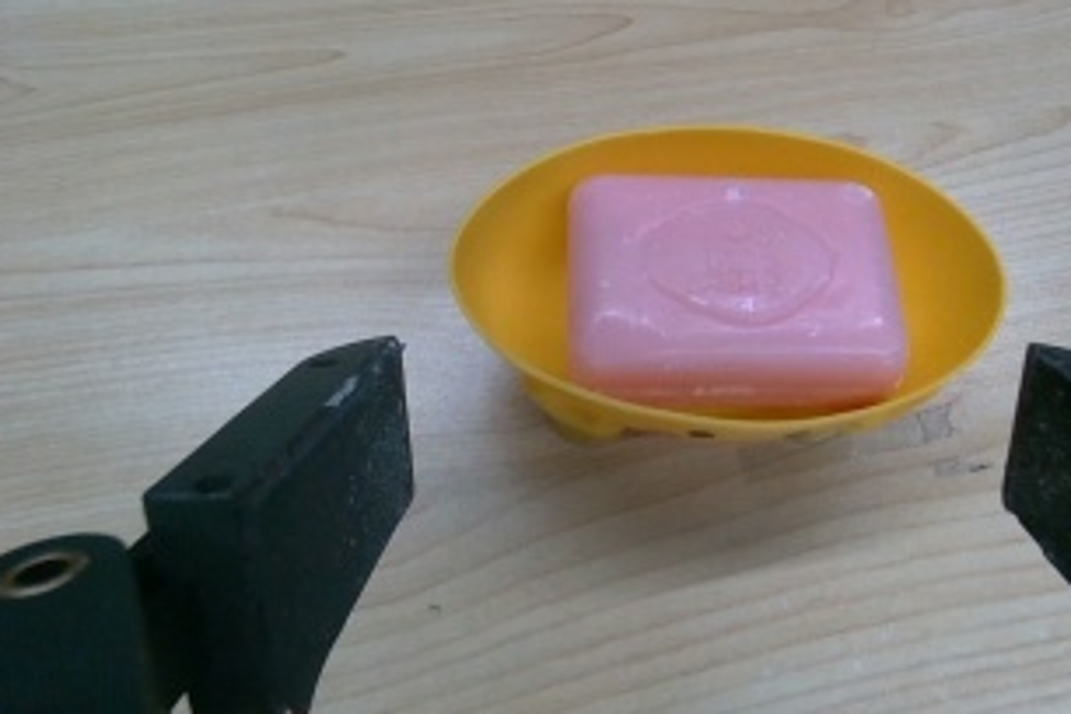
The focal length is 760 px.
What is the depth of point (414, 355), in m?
0.213
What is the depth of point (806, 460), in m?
0.214
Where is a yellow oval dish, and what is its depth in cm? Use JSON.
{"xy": [512, 236], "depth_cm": 18.0}
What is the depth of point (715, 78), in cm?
26.5
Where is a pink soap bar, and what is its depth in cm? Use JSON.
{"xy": [733, 274], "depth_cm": 17.0}
